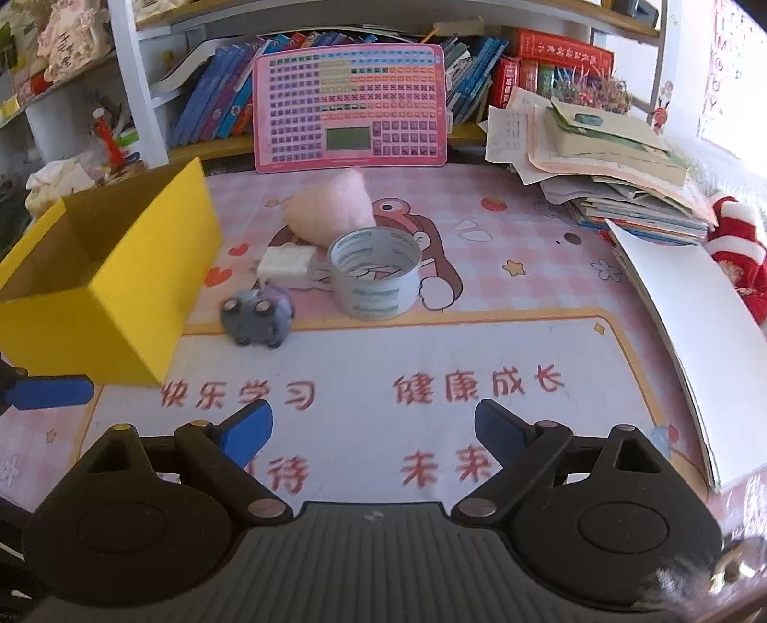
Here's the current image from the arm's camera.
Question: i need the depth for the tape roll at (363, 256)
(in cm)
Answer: 35.7 cm.

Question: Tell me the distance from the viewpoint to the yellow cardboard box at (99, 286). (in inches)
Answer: 7.5 in.

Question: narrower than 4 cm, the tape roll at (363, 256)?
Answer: No.

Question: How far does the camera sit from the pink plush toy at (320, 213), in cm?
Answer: 33.9 cm.

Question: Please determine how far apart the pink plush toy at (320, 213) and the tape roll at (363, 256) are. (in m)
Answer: 0.061 m.

